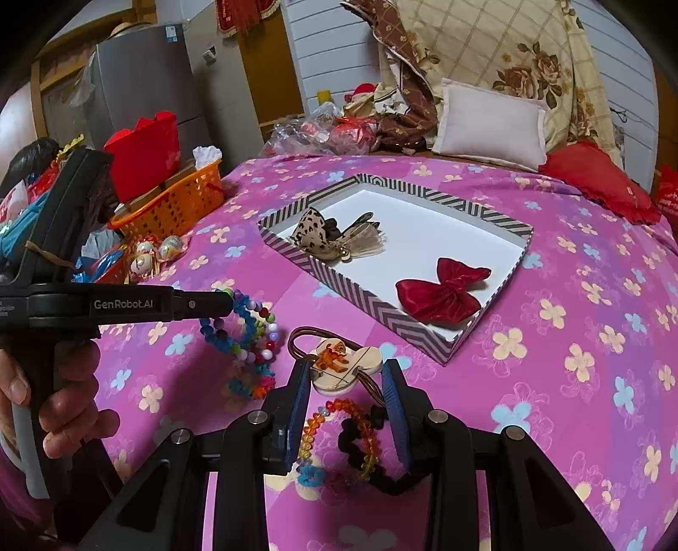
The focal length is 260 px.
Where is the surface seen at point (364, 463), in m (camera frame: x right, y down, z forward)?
(0.016, 0.110, 0.153)

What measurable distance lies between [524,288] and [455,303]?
109 millimetres

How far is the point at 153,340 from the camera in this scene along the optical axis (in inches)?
11.17

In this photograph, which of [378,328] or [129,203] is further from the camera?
[129,203]

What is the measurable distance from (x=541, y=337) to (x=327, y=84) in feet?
4.330

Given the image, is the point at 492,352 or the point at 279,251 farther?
the point at 279,251

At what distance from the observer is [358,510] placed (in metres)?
0.133

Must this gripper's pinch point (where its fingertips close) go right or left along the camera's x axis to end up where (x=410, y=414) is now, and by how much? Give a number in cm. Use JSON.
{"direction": "right", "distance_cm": 2.2}

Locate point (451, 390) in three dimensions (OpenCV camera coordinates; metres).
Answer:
(0.087, 0.070, 0.186)

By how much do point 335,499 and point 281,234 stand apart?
367 millimetres

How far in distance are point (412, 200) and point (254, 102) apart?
1.348 m

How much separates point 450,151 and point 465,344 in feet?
2.566

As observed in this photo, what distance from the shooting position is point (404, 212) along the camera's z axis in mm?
386

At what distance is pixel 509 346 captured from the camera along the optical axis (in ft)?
0.656

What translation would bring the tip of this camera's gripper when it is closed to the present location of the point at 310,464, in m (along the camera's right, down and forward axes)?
(-0.023, 0.080, 0.031)

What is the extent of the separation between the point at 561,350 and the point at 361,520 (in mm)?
226

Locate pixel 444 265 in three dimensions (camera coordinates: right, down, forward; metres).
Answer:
(0.113, -0.040, 0.269)

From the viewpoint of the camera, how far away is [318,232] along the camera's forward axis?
308 millimetres

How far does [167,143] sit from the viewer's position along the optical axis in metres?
0.425

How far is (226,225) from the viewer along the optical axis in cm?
48.9

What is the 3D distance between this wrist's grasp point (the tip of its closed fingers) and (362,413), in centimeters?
7.0

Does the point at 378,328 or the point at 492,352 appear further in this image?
the point at 378,328

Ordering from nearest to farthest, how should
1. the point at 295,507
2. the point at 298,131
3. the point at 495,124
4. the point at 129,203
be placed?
the point at 295,507
the point at 129,203
the point at 495,124
the point at 298,131

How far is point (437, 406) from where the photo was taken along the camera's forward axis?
179 mm

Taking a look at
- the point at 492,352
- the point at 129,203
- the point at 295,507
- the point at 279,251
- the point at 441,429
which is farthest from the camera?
the point at 129,203

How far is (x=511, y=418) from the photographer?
0.508 feet

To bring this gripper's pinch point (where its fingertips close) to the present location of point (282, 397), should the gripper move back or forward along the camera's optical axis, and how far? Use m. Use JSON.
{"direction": "back", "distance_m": 0.041}
